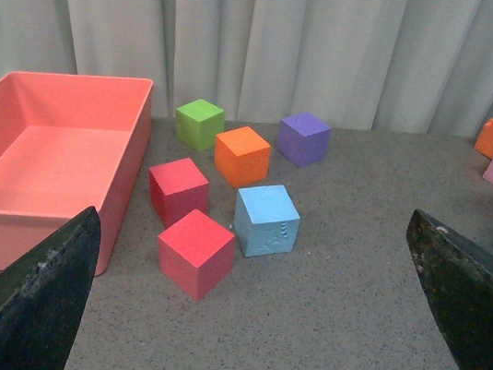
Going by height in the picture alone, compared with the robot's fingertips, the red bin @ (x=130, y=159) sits higher.
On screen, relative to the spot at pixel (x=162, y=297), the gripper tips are higher.
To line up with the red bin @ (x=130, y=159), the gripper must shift left.
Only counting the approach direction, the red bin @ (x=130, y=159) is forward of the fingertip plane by 0.34 m.
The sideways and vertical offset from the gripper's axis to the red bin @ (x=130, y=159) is 0.12 m to the left and 0.18 m down.
